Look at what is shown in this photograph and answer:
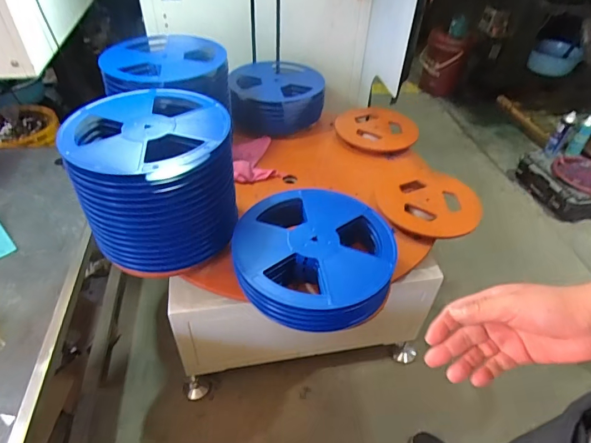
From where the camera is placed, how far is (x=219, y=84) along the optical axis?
3.652 feet

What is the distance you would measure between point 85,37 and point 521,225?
2149 mm

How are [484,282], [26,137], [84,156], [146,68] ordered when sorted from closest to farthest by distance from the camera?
[84,156]
[146,68]
[26,137]
[484,282]

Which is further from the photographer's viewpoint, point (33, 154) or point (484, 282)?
point (484, 282)

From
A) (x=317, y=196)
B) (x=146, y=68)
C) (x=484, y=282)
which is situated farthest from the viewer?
(x=484, y=282)

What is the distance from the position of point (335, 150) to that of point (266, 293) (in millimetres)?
709

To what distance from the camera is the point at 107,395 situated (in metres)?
1.225

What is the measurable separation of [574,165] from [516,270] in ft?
2.451

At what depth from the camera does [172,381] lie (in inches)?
47.22

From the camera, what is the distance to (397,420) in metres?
1.201

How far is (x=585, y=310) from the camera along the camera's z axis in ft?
1.075

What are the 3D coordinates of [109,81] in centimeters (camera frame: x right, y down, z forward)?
(-46.1, -34.6, 99.7)

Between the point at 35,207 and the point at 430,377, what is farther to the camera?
the point at 430,377

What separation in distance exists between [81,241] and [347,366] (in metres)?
0.870

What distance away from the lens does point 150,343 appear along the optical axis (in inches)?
52.94

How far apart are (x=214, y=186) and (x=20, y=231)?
60.4 centimetres

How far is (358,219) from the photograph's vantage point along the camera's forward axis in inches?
34.08

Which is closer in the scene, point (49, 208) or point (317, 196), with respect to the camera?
point (317, 196)

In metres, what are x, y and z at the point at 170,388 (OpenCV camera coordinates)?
(-0.367, 0.493, 1.184)

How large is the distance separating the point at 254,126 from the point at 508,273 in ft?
4.300

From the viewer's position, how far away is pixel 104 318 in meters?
1.274

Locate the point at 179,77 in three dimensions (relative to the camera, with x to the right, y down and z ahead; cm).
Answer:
(-31.1, -38.7, 108.0)

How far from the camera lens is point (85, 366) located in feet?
3.934
